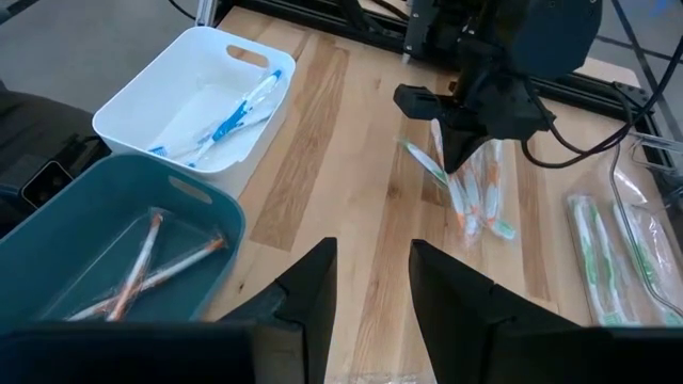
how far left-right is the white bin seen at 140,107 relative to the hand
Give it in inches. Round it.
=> Just about 9 inches left.
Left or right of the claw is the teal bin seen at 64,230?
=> Left, as far as I can tell.
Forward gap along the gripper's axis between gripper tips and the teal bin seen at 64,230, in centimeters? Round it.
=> Still 16 centimeters.
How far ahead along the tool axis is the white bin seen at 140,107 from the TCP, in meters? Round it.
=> Around 0.28 meters forward.
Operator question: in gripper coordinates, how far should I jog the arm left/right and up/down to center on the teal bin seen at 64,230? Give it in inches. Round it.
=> Move the gripper 9 inches left and 3 inches down.
